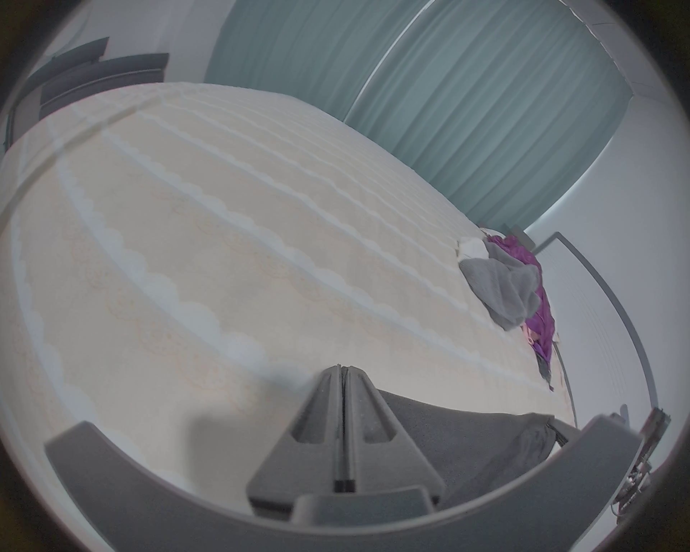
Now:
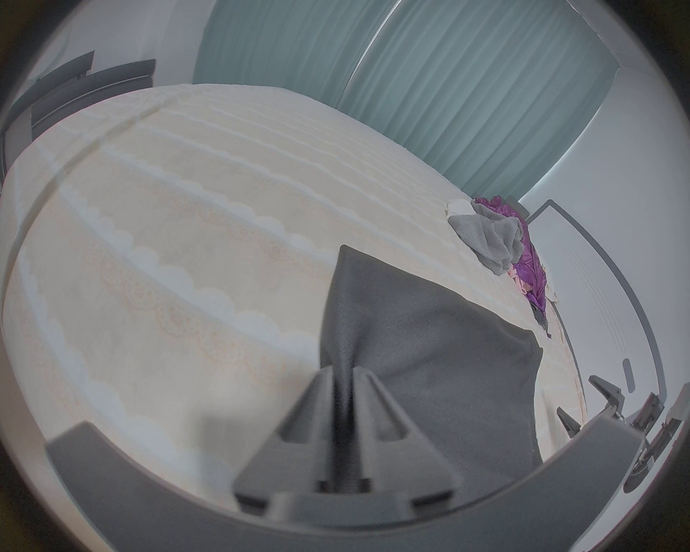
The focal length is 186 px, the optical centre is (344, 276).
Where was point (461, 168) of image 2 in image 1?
[468, 192]
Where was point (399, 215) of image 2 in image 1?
[404, 270]
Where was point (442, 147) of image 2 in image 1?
[450, 170]
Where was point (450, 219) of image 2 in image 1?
[461, 263]
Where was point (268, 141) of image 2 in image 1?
[243, 158]
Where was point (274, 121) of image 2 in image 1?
[263, 131]
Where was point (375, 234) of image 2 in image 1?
[367, 315]
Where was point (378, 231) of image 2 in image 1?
[373, 308]
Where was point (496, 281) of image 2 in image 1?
[506, 340]
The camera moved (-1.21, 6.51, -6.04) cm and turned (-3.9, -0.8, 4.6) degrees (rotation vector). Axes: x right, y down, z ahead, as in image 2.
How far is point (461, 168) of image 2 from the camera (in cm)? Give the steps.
Match in image 1: (468, 192)
Lens distortion: too large to triangulate
Depth by eye ~ 120.8 cm
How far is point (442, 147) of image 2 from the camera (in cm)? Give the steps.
Match in image 1: (450, 170)
Lens distortion: too large to triangulate
Depth by eye ~ 113.7 cm
